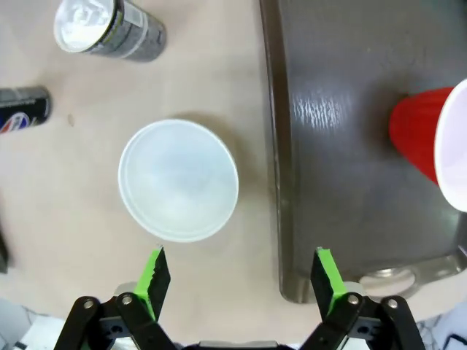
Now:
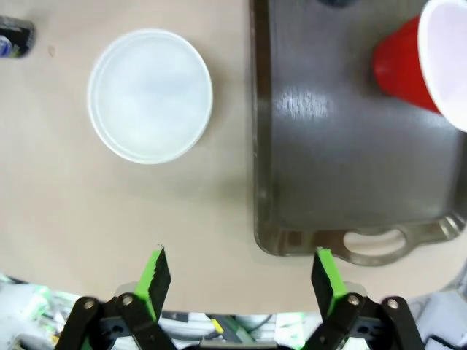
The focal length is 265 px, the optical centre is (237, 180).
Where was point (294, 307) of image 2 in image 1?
hidden
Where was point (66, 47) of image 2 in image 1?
[86, 117]
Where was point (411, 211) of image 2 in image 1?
[421, 253]
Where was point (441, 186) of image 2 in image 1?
[450, 227]
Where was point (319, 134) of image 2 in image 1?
[337, 197]
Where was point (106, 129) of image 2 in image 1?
[140, 207]
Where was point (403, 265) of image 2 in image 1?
[414, 297]
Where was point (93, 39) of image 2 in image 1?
[112, 110]
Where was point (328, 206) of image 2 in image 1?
[345, 257]
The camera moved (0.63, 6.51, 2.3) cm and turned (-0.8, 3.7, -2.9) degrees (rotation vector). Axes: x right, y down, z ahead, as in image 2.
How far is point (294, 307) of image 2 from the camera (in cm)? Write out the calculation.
Match in image 1: hidden, so can't triangulate
Estimated depth ≈ 32.5 cm
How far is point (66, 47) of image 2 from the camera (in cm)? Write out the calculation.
Match in image 1: (86, 117)
Lens distortion: too large to triangulate
Estimated depth ≈ 22.8 cm
